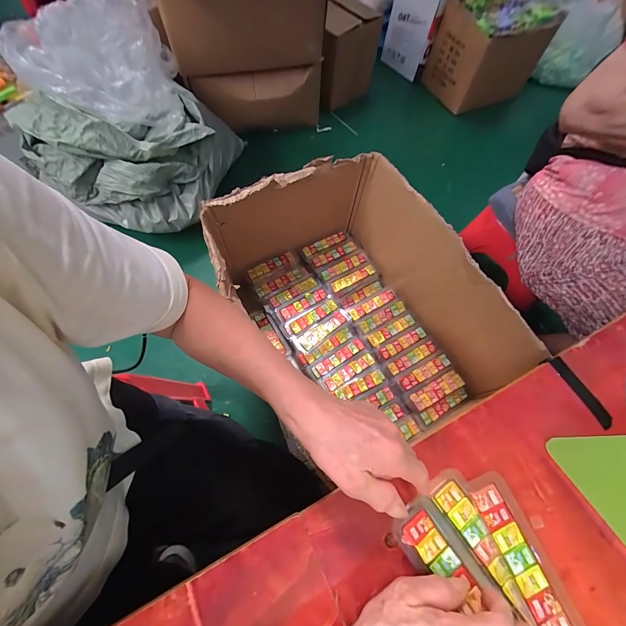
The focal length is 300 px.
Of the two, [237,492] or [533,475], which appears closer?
[533,475]

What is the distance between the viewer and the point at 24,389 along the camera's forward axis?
0.613 feet

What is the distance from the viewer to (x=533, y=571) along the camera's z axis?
0.266m

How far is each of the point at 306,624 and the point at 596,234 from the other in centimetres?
84.6

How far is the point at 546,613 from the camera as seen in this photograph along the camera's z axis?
0.254m

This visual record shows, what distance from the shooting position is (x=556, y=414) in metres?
0.349

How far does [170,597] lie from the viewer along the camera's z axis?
0.880 ft

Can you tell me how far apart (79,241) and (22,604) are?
281 mm

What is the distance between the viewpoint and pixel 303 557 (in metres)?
0.283

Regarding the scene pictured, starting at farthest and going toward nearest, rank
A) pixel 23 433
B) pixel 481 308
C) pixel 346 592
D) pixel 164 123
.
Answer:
pixel 164 123
pixel 481 308
pixel 346 592
pixel 23 433

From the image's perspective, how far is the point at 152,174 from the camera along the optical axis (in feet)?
3.274

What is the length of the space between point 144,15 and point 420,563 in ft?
5.408

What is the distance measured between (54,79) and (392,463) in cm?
138.3

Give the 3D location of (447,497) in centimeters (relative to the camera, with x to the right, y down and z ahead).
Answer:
(13.3, 18.2, 29.5)

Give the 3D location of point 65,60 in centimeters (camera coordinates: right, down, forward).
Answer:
(-80.0, -81.6, 96.6)

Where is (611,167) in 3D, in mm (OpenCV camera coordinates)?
(580, -283, 582)

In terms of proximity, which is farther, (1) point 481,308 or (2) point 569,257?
(2) point 569,257

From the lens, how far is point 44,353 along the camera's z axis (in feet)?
0.651

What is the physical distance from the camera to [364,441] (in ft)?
0.822

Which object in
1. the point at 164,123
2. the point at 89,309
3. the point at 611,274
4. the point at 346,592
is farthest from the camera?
the point at 164,123

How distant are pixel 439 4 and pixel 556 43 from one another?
2.684 ft

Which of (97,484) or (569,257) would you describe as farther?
(569,257)

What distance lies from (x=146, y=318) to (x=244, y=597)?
0.878 feet
